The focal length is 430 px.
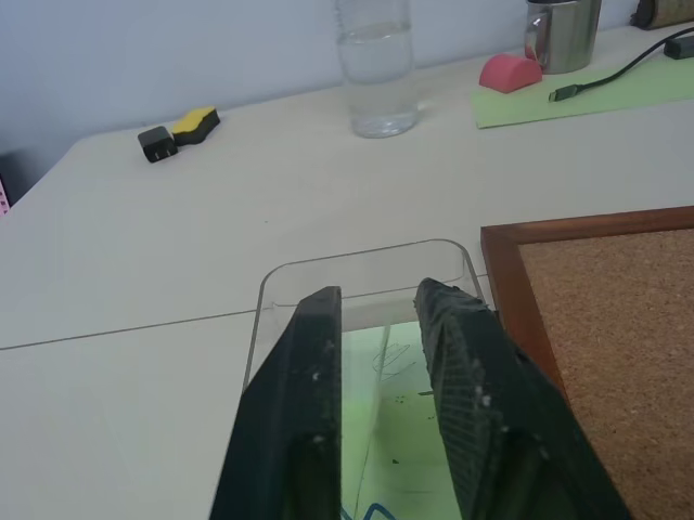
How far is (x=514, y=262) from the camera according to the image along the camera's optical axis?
0.257 metres

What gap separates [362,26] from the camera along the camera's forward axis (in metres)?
0.382

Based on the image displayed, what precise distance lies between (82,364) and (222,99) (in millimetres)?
448

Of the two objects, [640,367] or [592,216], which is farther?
[592,216]

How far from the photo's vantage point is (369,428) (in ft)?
0.622

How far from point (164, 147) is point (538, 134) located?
0.422 meters

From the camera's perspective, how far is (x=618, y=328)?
0.207 meters

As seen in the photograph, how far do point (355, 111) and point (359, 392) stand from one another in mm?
326

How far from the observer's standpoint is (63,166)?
0.602 metres

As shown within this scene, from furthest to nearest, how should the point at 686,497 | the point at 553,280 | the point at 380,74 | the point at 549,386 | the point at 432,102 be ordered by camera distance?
the point at 432,102 → the point at 380,74 → the point at 553,280 → the point at 686,497 → the point at 549,386

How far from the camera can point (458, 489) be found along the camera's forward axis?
0.244ft

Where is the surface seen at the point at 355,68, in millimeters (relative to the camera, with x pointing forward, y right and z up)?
(408, 8, 187)

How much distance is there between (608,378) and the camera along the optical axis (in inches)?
7.42

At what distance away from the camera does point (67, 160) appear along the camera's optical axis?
61.4cm

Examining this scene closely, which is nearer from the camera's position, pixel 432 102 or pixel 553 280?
pixel 553 280

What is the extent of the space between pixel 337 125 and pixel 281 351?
1.543ft

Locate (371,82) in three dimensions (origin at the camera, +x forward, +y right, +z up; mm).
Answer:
(409, 24, 174)

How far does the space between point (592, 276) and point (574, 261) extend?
16 millimetres

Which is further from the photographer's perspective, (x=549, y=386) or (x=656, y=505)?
(x=656, y=505)

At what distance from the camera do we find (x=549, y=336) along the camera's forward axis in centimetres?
21.4

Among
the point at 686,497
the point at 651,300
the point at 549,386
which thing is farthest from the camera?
the point at 651,300

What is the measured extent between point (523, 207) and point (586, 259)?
7.7cm

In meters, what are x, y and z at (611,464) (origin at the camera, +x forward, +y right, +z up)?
(0.161, 0.101, -0.077)
